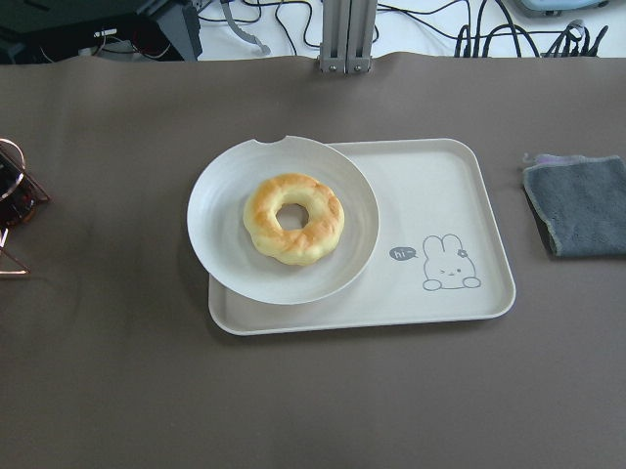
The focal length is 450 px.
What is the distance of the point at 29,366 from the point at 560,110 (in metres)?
0.691

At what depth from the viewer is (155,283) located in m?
0.534

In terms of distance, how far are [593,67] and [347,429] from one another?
534mm

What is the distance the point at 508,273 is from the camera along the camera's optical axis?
451 mm

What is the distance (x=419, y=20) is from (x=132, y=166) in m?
0.587

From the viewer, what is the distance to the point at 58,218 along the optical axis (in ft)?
1.990

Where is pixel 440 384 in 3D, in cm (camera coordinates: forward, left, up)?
(42.7, -11.9, -13.8)

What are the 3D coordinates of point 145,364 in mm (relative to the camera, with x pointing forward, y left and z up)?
(489, 181, -138)

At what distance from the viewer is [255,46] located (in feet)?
3.010

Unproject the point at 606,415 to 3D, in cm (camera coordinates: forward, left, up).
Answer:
(38.8, -25.2, -15.4)

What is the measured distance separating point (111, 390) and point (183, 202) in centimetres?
23.4

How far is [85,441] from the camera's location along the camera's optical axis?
18.28 inches

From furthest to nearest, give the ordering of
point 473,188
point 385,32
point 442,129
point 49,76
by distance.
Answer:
point 385,32, point 49,76, point 442,129, point 473,188

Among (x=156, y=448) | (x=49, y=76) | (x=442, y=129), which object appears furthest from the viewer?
(x=49, y=76)

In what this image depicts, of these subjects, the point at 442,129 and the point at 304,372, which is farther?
the point at 442,129

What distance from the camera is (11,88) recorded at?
0.670 metres

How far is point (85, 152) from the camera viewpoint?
2.142 feet

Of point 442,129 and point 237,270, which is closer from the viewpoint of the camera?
point 237,270

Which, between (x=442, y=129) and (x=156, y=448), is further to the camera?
(x=442, y=129)

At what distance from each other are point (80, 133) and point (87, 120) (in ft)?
0.078

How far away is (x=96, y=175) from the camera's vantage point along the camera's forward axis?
2.079 feet

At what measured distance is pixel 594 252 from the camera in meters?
0.451

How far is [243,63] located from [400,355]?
479mm
